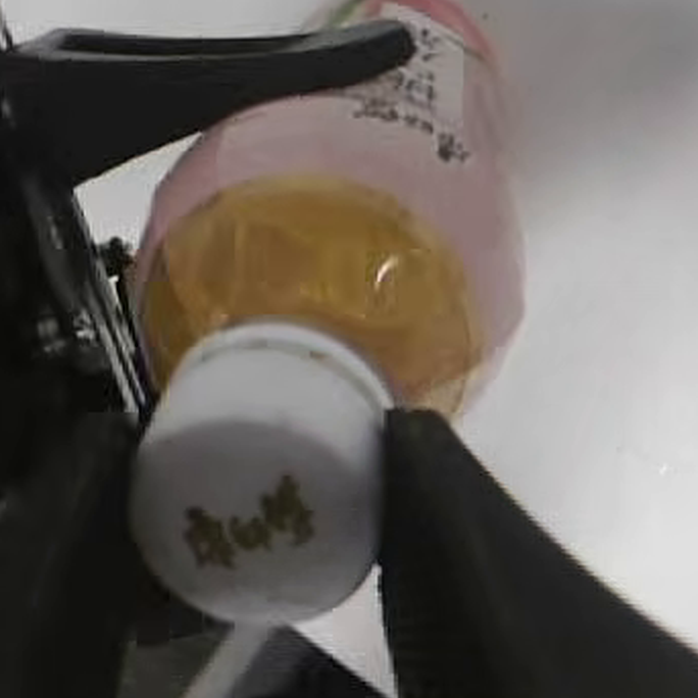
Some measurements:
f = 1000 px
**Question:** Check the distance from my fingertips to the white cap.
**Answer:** 6 mm.

